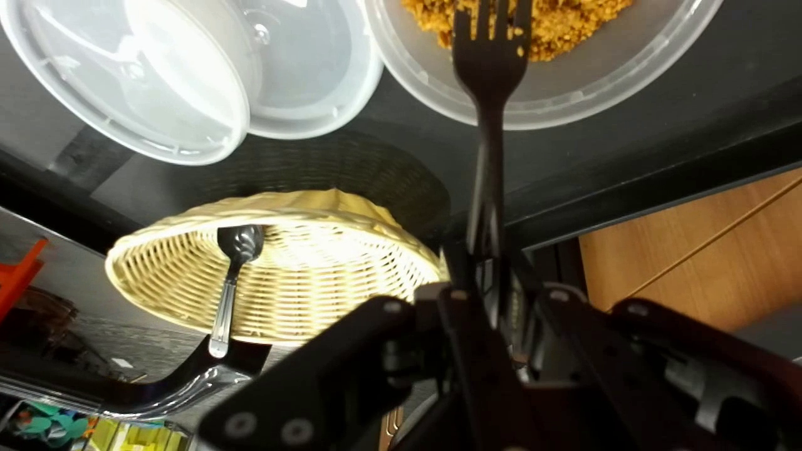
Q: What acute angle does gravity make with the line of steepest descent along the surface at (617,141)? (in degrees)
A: approx. 90°
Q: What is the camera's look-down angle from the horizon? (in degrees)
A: approx. 37°
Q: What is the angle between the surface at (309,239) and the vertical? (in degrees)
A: approx. 89°
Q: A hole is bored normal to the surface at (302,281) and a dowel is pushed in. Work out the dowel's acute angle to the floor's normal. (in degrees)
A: approx. 56°
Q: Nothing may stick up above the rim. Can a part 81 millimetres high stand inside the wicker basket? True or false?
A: false
